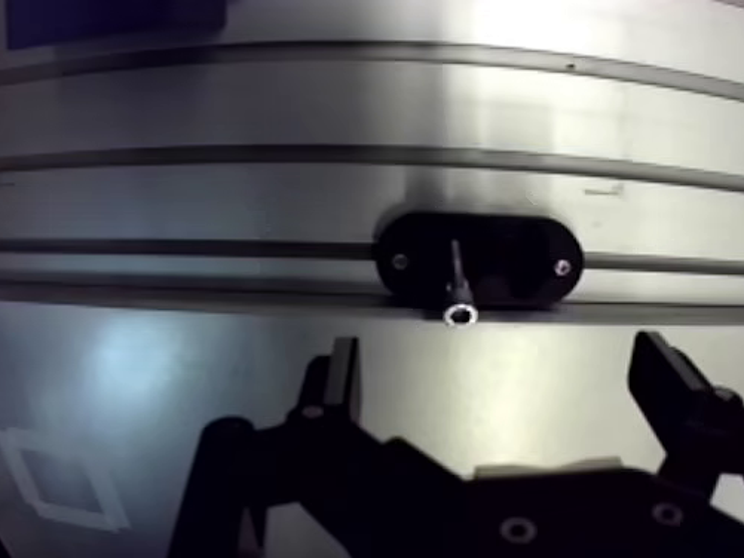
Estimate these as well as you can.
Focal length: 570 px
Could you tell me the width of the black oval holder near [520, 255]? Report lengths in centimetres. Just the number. 4.7
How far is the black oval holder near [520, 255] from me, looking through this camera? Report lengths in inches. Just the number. 10.8
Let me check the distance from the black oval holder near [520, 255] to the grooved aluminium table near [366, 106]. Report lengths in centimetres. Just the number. 10.3
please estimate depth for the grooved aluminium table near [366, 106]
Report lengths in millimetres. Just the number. 254
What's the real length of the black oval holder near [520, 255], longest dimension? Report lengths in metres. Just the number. 0.106
